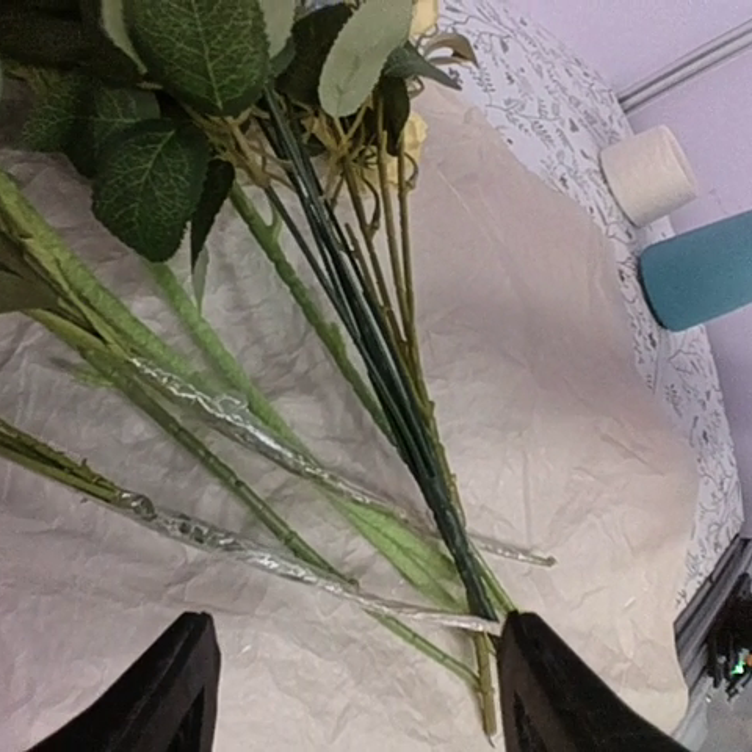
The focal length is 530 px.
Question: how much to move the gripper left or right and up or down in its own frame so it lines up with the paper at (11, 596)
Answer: It's 98 millimeters left and 22 millimeters down.

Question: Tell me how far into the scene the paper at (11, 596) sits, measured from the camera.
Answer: Depth: 119 millimeters.

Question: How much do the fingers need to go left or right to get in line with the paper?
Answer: It comes to 98 millimeters left.

